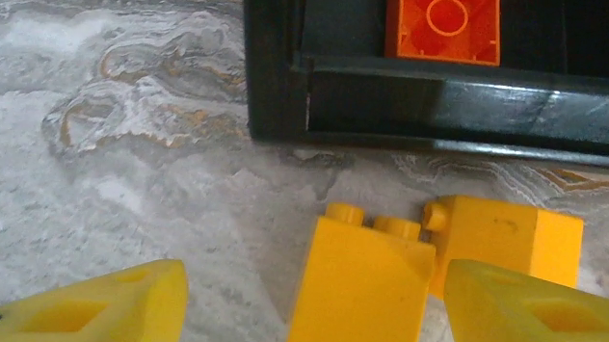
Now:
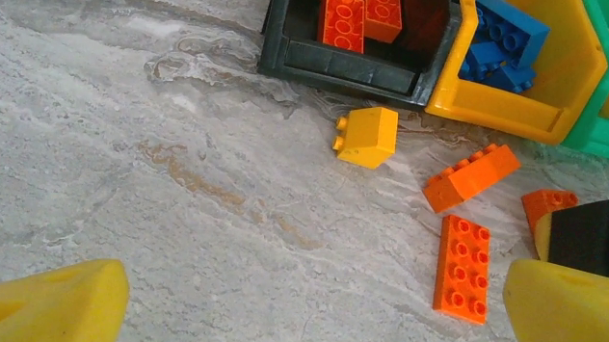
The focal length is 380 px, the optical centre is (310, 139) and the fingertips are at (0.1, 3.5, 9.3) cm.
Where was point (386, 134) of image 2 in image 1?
[553, 272]
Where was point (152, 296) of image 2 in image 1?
out of view
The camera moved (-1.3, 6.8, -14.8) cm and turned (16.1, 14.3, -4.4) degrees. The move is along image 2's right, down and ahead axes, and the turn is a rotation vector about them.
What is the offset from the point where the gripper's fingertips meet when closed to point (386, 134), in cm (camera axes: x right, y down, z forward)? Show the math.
Match in image 1: (553, 272)
Lens distortion: small
With the camera's turn undone = (553, 272) rotated by (-16.1, -14.3, 4.4) degrees = (446, 399)
Shift in y = 399 - 134 = 265 px
Pixels from centre = 399 - 139 = 260 px
Depth = (focal length * move down - pixels from centre * move ahead) / shift = (380 * 6.8 - 260 * (-14.8)) / 265 = (2584 - (-3848)) / 265 = 6432 / 265 = 24.3 cm
Right of the camera = (x - centre x) * depth / focal length = (386 - 310) * 24.3 / 380 = 4.9 cm
Down from the camera = (y - centre y) * depth / focal length = (134 - 139) * 24.3 / 380 = -0.3 cm
From the fingertips = (right, down, depth) - fingertips = (4.9, -0.3, 24.3) - (0.1, 3.5, 9.3) = (4.8, -3.8, 15.0) cm
Between the fingers? no
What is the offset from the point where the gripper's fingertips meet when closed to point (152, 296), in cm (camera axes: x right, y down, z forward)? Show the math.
Match in image 1: out of view, so can't triangulate
Depth by eye ≈ 19.5 cm
Right of the camera ≈ -8.2 cm
Down from the camera ≈ 8.2 cm
From the fingertips = (right, down, depth) - fingertips = (-8.2, 8.2, 19.5) - (0.1, 3.5, 9.3) = (-8.3, 4.7, 10.2) cm
Between the fingers? no
